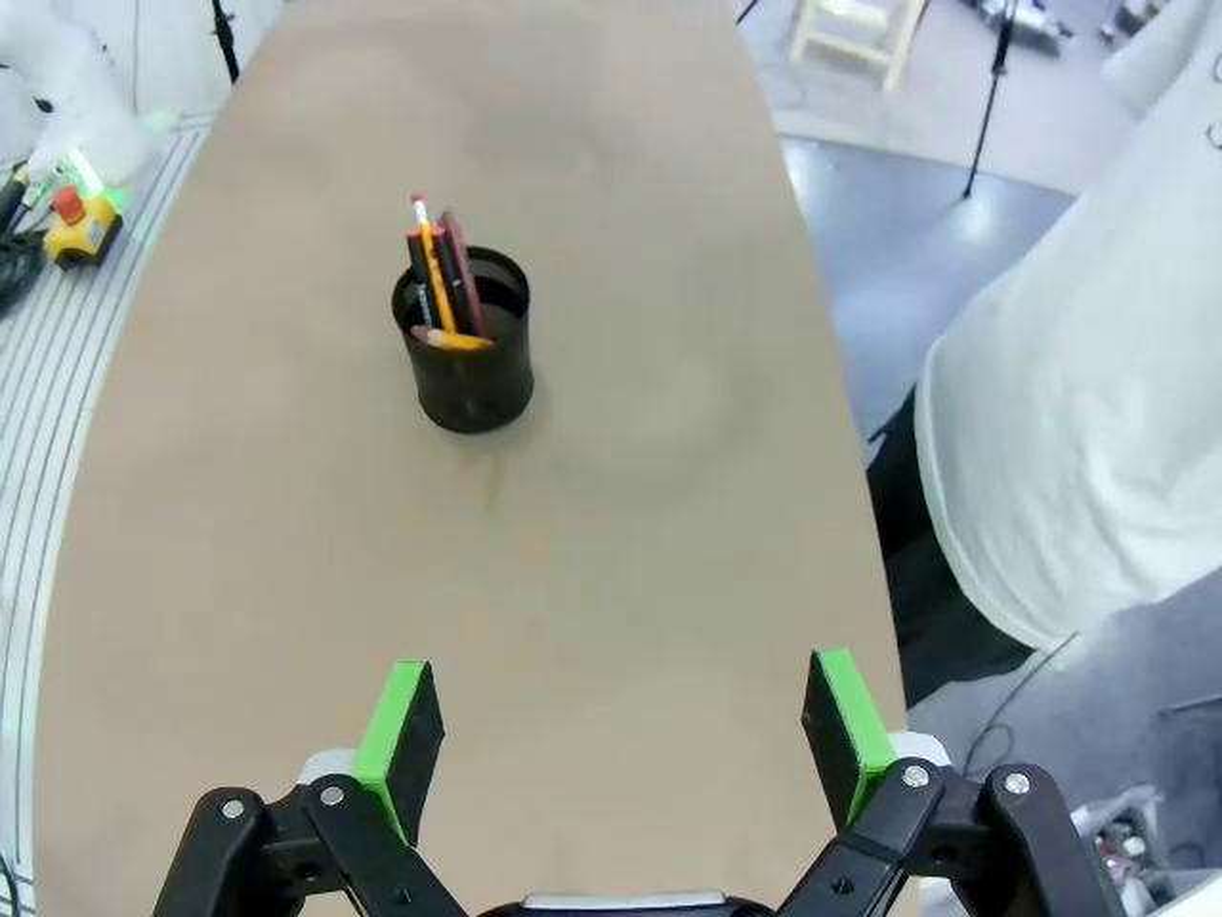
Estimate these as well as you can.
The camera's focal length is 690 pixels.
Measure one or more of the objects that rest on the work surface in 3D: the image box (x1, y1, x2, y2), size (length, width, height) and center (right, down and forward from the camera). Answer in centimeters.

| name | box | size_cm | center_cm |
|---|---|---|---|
| black mesh pencil cup | [391, 246, 535, 434] | [8.3, 8.1, 9.4] | [-8.9, -6.9, 43.8] |

